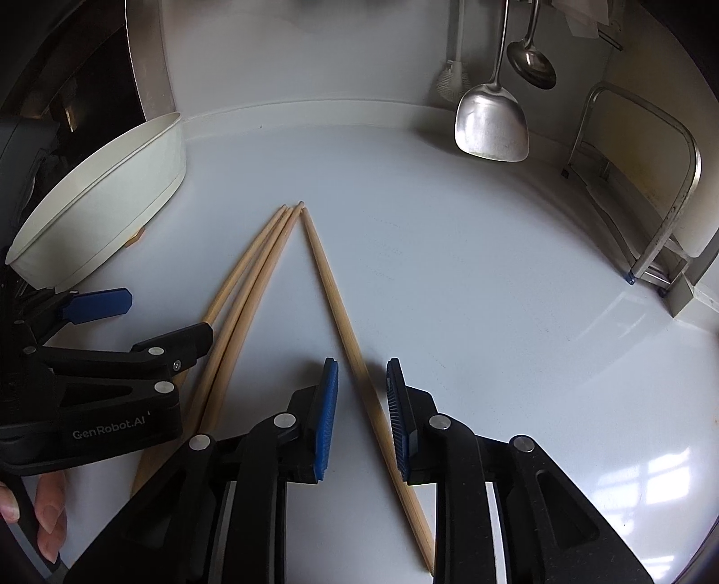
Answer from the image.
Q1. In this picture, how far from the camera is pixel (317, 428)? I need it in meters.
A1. 0.075m

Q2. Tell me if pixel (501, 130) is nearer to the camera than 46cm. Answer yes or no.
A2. yes

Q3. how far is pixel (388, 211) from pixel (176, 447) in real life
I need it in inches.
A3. 8.3in

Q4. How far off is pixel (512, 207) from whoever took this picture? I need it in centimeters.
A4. 22.3cm

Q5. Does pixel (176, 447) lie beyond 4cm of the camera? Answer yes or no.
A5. yes

